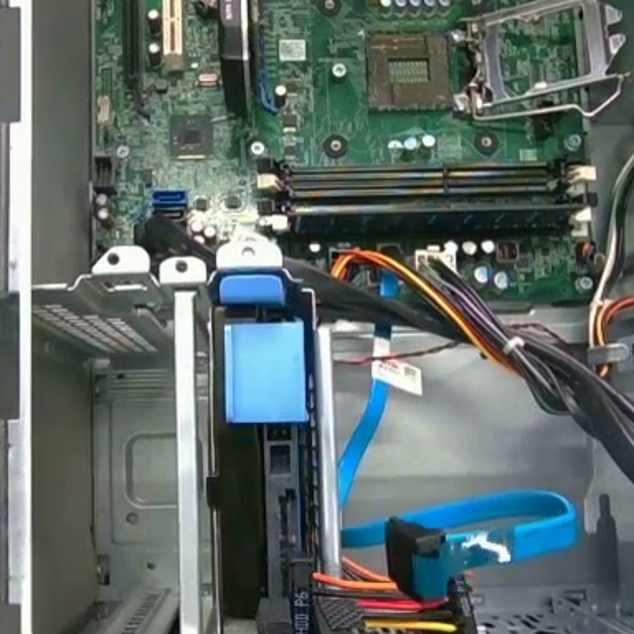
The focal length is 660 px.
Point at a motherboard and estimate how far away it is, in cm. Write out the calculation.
Position in the image: (289, 106)
Opposite edges: (94, 138), (583, 138)
Size in pixels = 583 − 94 = 489 px
Actual size ≈ 24.2 cm
Distance = focal length × actual size ÷ size in pixels = 660 × 24.2 ÷ 489 = 32.7 cm
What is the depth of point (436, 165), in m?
0.315
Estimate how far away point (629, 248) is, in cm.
32.9
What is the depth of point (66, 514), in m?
0.266
